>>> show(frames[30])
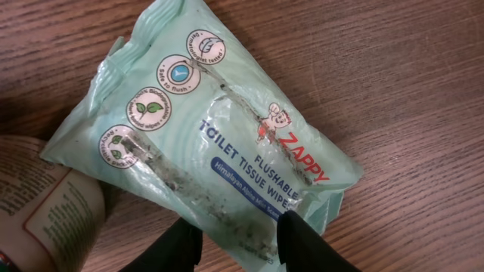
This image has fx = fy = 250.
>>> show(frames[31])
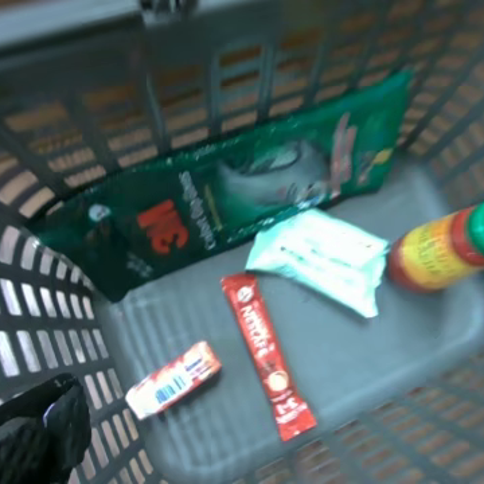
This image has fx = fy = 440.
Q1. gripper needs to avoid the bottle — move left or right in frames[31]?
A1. Left.

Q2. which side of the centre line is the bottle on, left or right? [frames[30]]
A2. Left.

